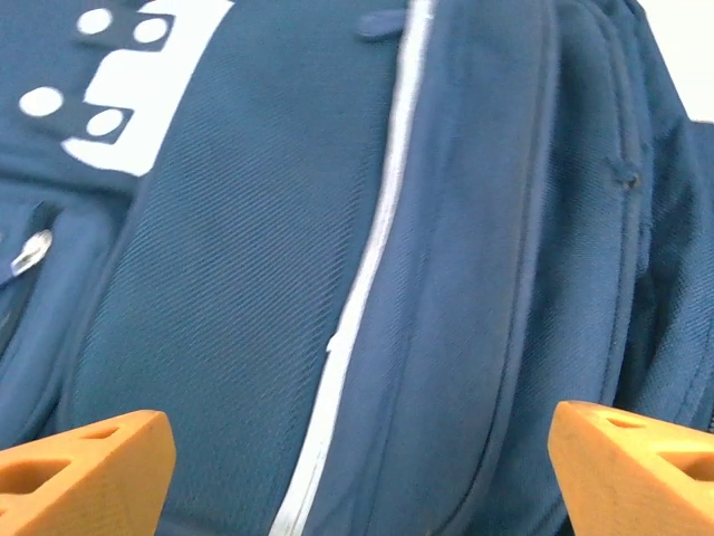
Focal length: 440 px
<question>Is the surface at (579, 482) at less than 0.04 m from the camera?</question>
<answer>no</answer>
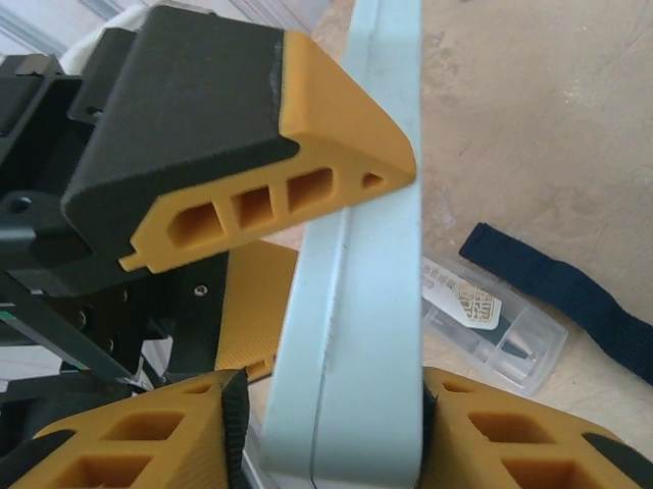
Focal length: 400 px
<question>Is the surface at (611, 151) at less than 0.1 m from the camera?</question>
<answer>no</answer>
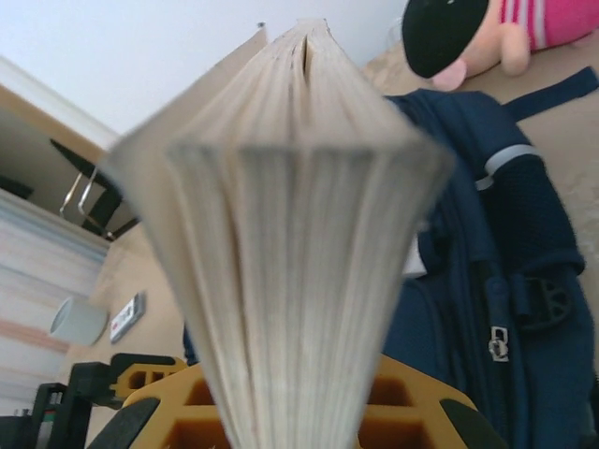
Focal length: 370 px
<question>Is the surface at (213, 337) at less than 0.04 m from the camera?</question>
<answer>no</answer>
